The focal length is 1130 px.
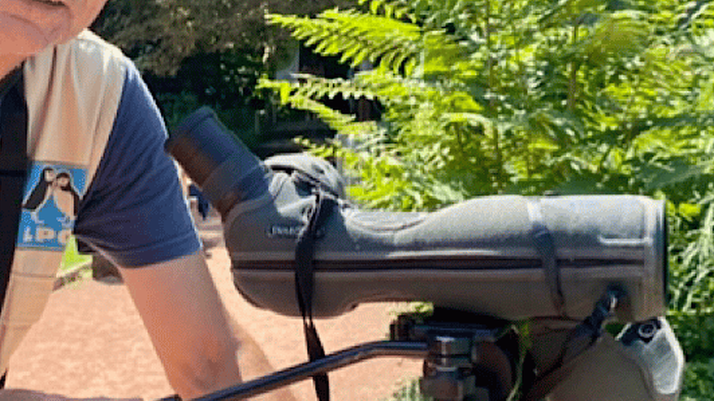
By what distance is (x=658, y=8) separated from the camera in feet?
18.6

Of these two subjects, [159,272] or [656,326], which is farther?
[159,272]

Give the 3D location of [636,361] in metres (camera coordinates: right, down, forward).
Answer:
(0.34, 0.20, 1.46)

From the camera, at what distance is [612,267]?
1.30m

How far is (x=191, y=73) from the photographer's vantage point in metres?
25.8

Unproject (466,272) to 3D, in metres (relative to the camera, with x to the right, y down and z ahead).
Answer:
(0.12, 0.08, 1.34)

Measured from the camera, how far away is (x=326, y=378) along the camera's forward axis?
1.48 m

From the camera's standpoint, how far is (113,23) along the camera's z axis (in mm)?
23924

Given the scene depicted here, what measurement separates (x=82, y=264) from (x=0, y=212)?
30.8 feet

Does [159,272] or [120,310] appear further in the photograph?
[120,310]

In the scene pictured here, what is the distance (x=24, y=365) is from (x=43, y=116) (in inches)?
243

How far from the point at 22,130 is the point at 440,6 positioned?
393cm

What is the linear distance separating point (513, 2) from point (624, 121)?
2.53 ft

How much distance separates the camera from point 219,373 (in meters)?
2.08

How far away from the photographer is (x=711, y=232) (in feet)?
19.3

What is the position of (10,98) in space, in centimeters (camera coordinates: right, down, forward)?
(-58, -17, 183)

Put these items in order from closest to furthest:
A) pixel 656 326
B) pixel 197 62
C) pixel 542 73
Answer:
pixel 656 326
pixel 542 73
pixel 197 62

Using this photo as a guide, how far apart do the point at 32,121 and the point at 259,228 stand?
0.64 metres

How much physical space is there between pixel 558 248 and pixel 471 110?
4136mm

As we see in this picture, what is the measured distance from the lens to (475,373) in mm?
1414

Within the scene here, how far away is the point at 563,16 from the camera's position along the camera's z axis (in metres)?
5.46

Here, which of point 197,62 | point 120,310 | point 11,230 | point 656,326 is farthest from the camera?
point 197,62

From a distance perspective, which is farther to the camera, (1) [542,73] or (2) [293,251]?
(1) [542,73]
